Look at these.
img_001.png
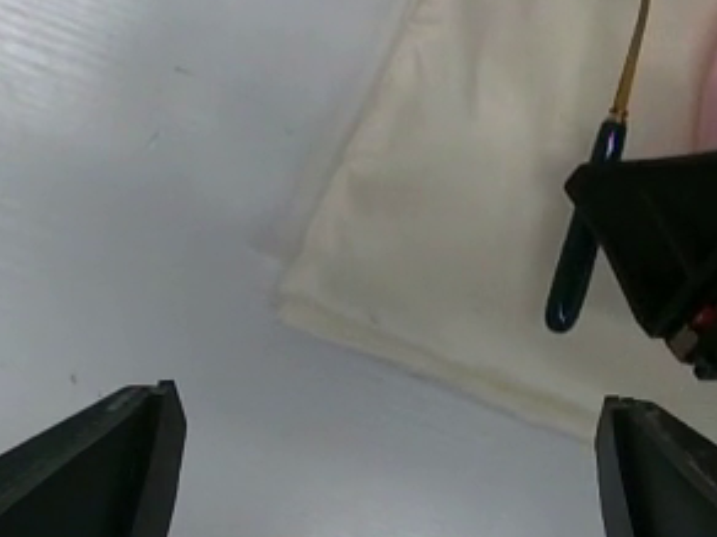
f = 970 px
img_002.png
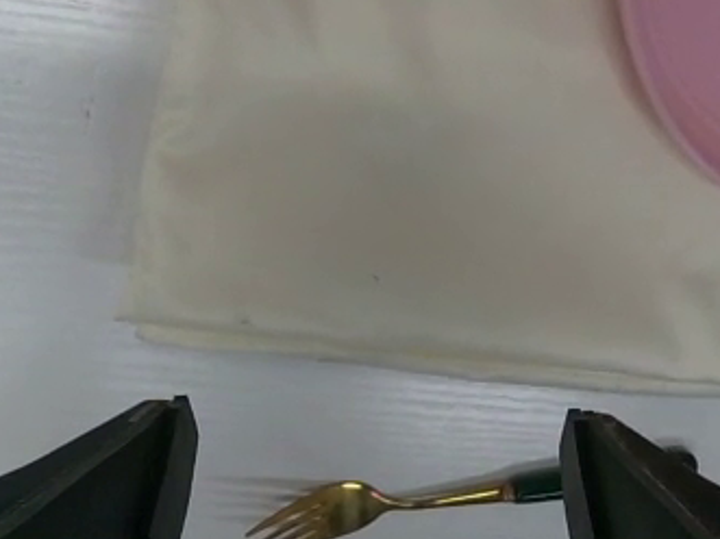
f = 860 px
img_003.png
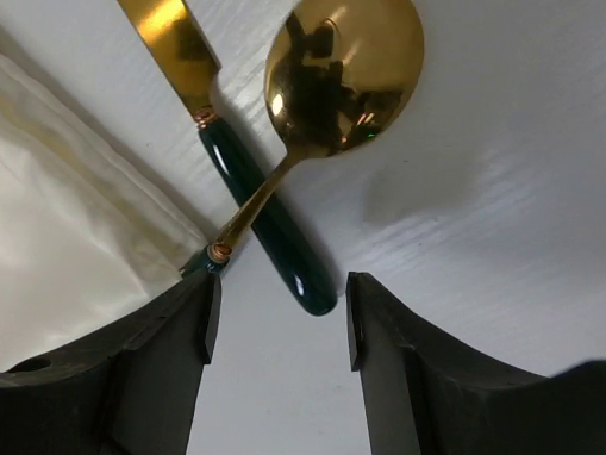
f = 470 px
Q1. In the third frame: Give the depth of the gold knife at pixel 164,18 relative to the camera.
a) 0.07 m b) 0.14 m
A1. b

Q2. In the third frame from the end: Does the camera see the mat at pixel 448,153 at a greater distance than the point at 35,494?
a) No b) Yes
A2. b

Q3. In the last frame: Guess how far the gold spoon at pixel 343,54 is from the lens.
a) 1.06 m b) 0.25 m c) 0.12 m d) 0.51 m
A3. c

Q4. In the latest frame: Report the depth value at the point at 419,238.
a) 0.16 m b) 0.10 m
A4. a

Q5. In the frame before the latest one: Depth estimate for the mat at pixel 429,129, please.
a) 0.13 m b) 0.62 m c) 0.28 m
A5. c

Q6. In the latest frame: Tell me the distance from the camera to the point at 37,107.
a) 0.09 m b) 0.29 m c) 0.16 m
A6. c

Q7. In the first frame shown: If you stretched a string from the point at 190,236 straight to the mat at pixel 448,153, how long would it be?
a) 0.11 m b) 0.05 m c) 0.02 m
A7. a

